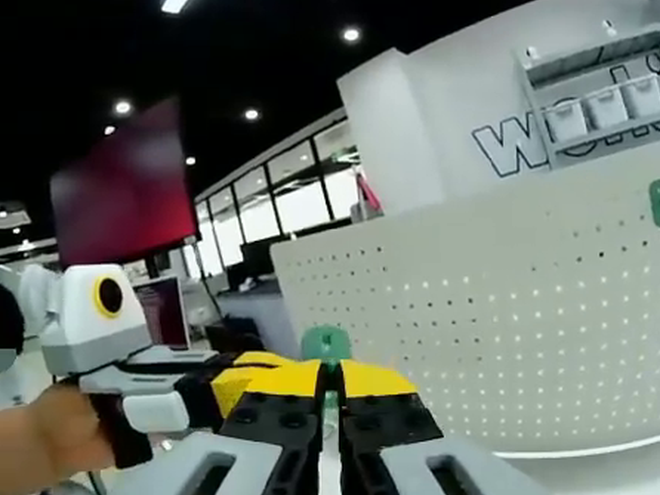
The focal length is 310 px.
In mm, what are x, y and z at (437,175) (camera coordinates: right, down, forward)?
(890, -587, 2432)

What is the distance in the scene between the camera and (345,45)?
2.83m

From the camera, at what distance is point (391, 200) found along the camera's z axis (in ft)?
8.98

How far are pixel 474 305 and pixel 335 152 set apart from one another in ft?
12.35

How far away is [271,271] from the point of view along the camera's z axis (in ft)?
9.41

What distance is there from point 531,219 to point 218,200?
5912 mm

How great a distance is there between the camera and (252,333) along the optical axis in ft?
8.19

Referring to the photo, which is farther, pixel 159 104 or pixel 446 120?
pixel 446 120

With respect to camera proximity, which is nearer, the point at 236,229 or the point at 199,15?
the point at 199,15

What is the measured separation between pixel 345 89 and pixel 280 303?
82.39 inches

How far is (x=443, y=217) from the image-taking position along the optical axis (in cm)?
32.3

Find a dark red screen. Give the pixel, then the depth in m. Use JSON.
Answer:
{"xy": [126, 198], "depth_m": 0.636}

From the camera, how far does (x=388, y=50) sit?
8.005ft

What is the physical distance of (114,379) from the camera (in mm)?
130

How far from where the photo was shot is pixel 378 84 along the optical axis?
255.4 centimetres

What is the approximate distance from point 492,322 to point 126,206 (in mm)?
769

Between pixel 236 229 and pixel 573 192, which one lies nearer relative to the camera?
pixel 573 192

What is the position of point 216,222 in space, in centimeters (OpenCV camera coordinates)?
(-217.6, -45.5, 573.8)
